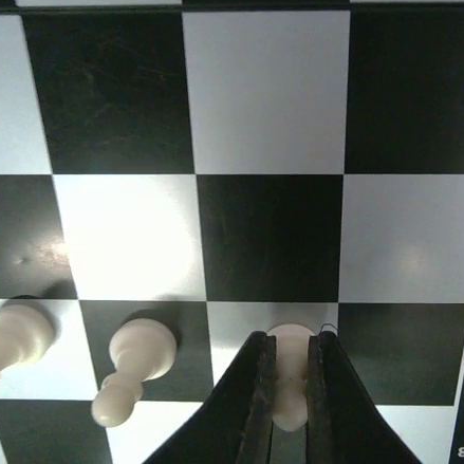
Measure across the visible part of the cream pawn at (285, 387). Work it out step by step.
Physical size ≈ 2.3 cm
Opposite edges: (282, 429), (291, 324)
Size in the image = √((291 - 282)² + (429 - 324)²) = 105 px
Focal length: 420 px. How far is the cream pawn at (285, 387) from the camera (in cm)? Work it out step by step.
Depth = focal length · physical size / size in the image = 420 · 2.3 / 105 = 9.2 cm
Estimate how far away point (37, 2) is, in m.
0.078
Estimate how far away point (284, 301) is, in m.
0.099
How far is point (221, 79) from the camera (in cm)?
8.2
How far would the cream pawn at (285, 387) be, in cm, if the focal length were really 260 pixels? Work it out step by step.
Depth = focal length · physical size / size in the image = 260 · 2.3 / 105 = 5.7 cm
